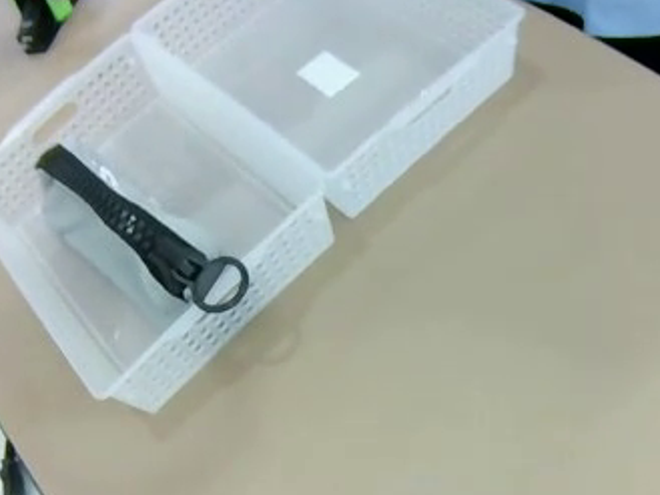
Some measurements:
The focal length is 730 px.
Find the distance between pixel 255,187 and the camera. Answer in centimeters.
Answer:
60.7 centimeters.
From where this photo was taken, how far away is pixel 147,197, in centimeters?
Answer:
Approximately 61.2 centimeters.
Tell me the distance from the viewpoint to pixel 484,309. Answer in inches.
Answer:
Pixel 484,309 sits about 19.8 inches away.
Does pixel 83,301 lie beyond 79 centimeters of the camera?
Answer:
no
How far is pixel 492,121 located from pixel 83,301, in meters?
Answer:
Approximately 0.373 meters.
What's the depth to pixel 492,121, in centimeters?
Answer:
Its depth is about 58.5 centimeters.
